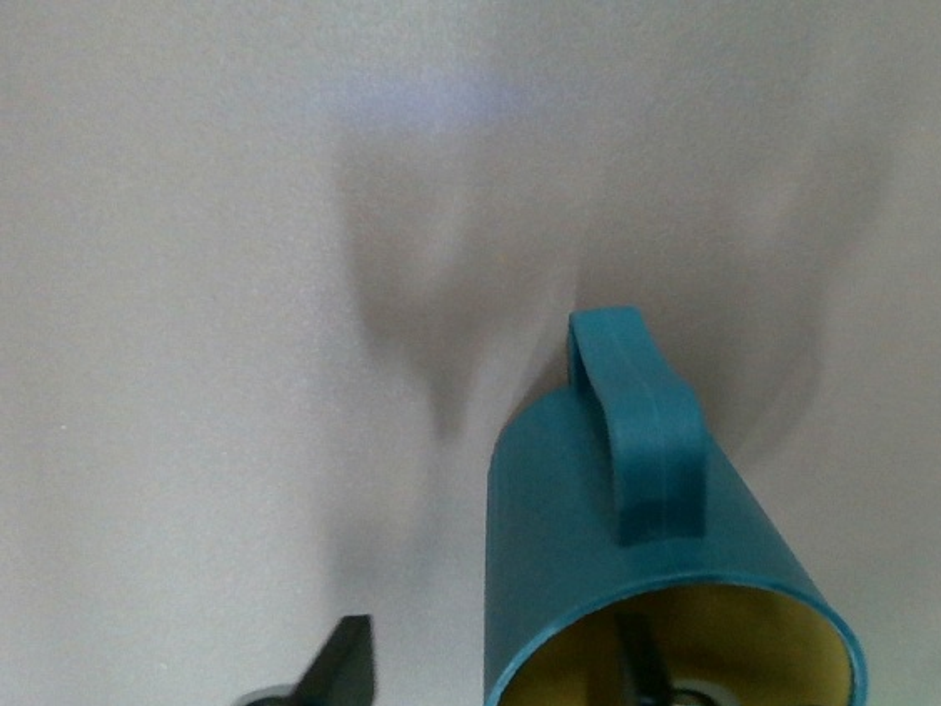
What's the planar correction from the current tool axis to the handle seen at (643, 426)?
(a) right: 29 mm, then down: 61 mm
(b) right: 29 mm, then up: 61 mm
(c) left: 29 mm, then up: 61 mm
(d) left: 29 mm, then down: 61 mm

(b) right: 29 mm, then up: 61 mm

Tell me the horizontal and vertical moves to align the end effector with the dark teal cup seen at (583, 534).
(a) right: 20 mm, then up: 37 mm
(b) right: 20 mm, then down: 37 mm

(a) right: 20 mm, then up: 37 mm

